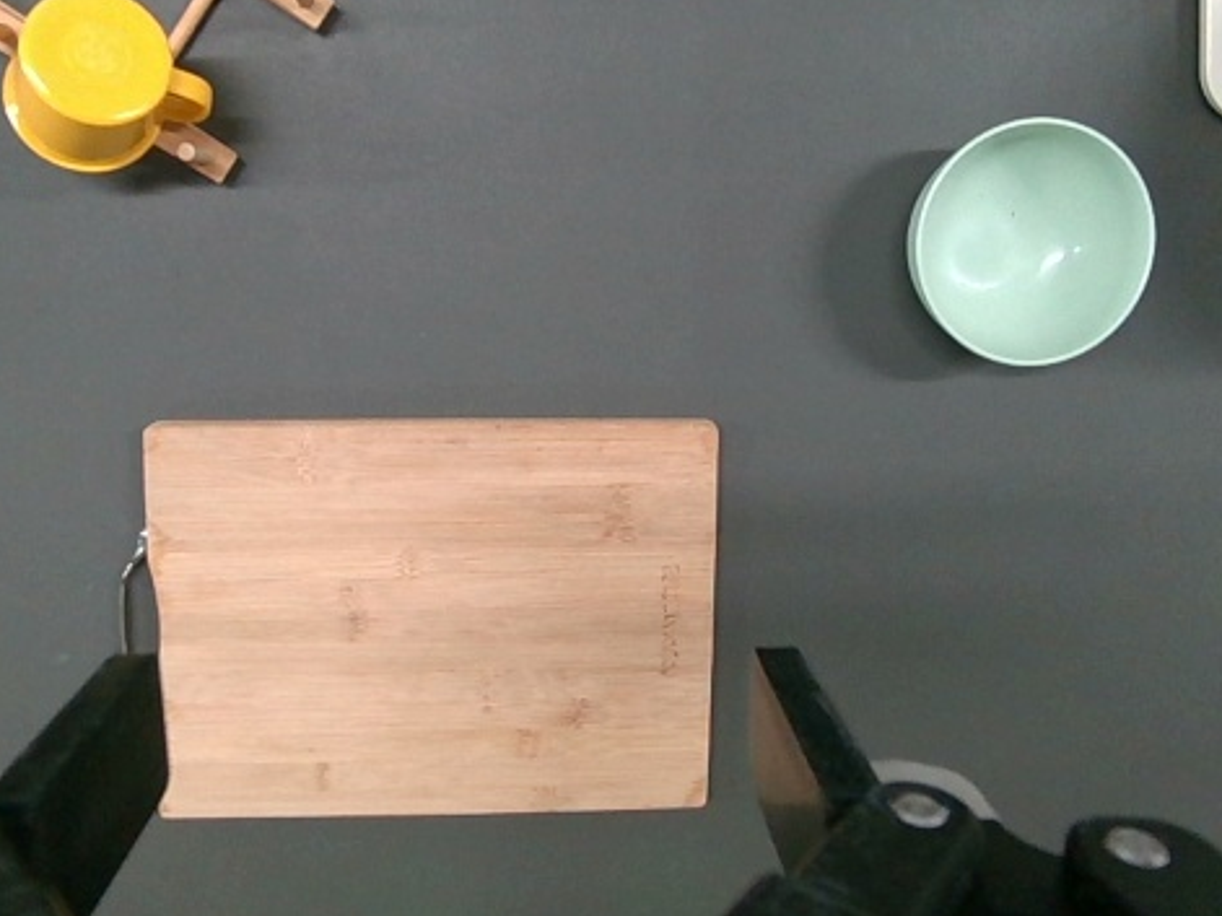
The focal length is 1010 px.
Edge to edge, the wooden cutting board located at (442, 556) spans 32.4 cm.
